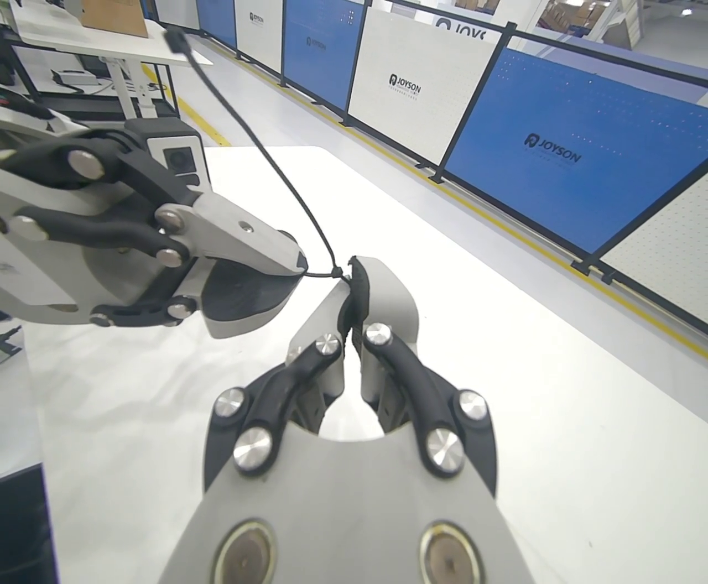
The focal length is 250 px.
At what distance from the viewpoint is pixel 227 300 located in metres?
0.104

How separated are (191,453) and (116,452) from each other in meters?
0.051

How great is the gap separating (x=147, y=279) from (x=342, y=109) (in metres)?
3.341

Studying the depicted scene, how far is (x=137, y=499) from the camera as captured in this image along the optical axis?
17.1 cm

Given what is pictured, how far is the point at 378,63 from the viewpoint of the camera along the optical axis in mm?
2388

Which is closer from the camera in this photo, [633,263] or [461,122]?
[633,263]

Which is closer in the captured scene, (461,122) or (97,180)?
(97,180)

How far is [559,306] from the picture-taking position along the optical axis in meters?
1.437

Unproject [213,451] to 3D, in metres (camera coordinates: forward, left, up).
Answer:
(0.061, 0.040, -0.044)

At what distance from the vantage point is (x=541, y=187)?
1.871 metres

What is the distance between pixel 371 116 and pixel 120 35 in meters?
2.090

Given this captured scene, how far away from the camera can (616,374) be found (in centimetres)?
35.4

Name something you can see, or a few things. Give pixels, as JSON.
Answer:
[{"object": "thin black zip tie", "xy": [259, 144]}]

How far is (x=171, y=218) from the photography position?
8.7 centimetres

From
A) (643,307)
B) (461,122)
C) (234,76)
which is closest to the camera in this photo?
(643,307)

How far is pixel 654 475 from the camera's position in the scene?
0.270 metres

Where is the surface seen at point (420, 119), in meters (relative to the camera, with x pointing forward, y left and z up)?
(2.338, -0.453, 1.468)

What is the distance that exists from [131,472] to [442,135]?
104.00 inches
